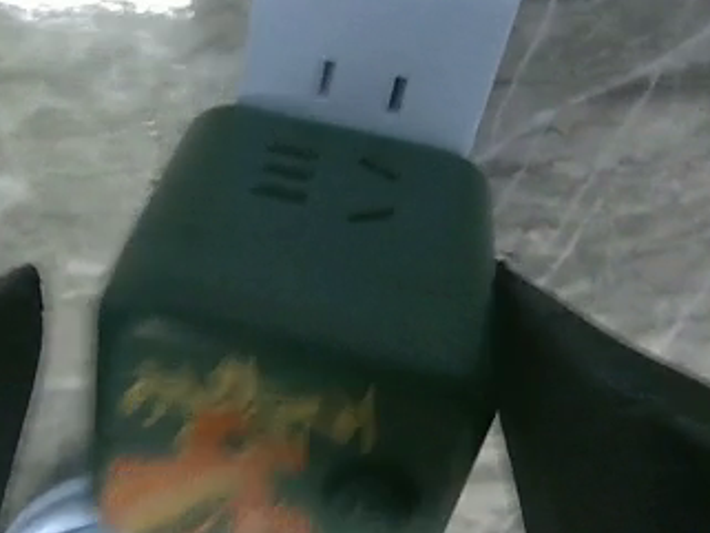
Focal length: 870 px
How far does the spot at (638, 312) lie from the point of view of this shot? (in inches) 8.4 inches
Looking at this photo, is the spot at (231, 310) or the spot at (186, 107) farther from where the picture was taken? the spot at (186, 107)
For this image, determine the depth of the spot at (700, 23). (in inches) 6.6 inches
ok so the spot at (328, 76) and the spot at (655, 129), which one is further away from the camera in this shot the spot at (655, 129)
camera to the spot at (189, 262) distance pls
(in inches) 4.7 inches
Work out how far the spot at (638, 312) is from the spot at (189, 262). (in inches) 5.2 inches
